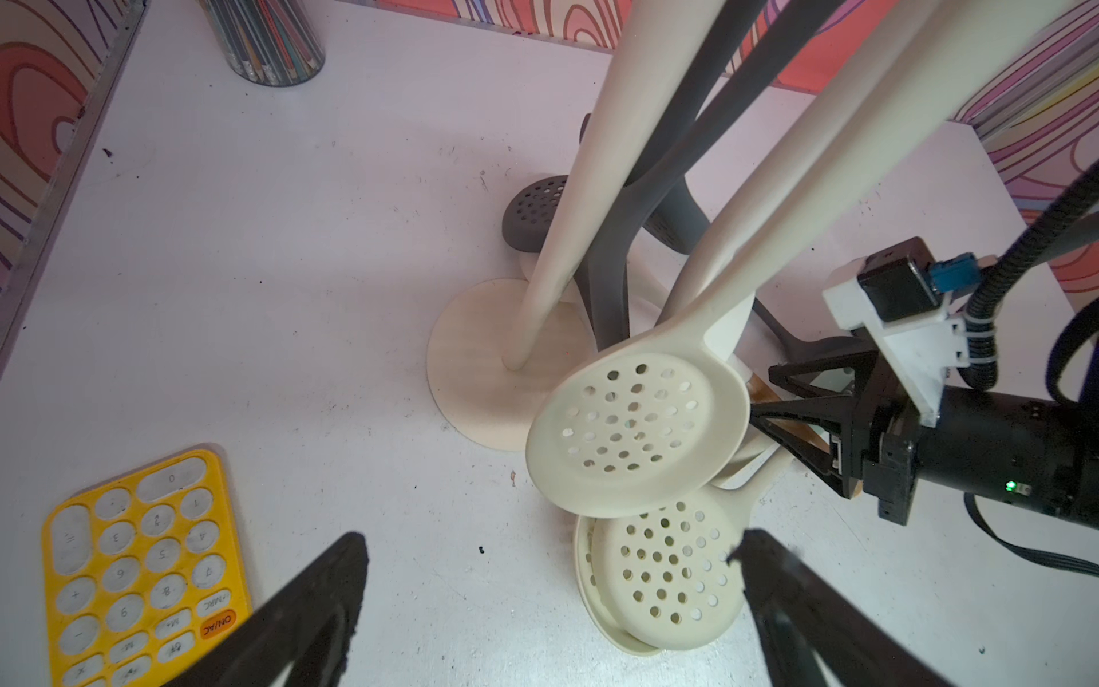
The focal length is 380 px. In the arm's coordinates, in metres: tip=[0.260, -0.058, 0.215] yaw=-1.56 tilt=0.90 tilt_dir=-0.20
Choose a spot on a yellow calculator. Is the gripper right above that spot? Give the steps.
Yellow calculator: pixel (146, 590)
Going straight down, the gripper lands at: (482, 528)
Error right in the image ≈ -0.186 m
Error up in the image ≈ -0.027 m
Image right, in the arm's axes = (cos(yaw), sin(yaw)) = (cos(-1.56), sin(-1.56)) = (0.011, -1.000)
Image up, in the arm's axes = (-sin(yaw), cos(yaw)) = (1.000, 0.011)
Move = error right × image right + error up × image up = -0.186 × (0.011, -1.000) + (-0.027) × (1.000, 0.011) = (-0.029, 0.186) m
Goal = tip + move = (0.260, -0.058) + (-0.029, 0.186) = (0.231, 0.128) m
Distance to move = √((-0.029)² + 0.186²) = 0.188 m
Lined up (within 0.02 m)? 0.188 ≥ 0.02, so no
